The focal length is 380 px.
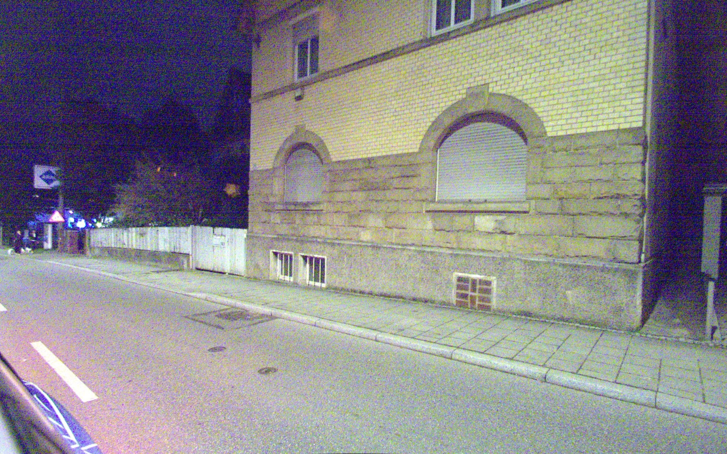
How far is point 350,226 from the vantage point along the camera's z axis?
8301 millimetres

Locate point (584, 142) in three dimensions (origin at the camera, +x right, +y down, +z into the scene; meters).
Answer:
(3.18, -1.14, 5.32)

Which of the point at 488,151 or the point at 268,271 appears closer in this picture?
the point at 488,151

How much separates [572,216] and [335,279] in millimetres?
4903

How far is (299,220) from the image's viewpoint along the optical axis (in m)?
9.44

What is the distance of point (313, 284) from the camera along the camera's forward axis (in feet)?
30.8

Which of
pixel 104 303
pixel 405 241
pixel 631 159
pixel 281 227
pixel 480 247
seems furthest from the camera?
pixel 281 227

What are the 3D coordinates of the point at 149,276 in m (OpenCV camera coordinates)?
(-6.72, 1.59, 12.20)

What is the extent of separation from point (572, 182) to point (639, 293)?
1.65m

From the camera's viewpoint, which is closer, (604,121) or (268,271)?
(604,121)

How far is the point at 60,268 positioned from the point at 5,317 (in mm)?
11850

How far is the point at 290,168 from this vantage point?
33.0 ft

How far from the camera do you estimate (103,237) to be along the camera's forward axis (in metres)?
20.0

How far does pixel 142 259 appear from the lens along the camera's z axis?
52.8ft

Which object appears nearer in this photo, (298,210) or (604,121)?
(604,121)

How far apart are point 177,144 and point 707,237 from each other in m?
44.8

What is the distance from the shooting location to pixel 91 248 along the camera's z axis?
69.7 ft

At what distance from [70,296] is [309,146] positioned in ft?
21.7

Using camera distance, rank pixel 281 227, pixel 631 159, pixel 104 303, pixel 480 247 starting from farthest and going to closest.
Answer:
pixel 281 227, pixel 104 303, pixel 480 247, pixel 631 159

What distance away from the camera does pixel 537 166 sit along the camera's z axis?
19.1 ft

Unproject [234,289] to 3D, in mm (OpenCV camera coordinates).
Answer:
(-2925, 1485, 8973)

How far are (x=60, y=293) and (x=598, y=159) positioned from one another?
38.6 feet

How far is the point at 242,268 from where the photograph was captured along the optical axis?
11.3 meters
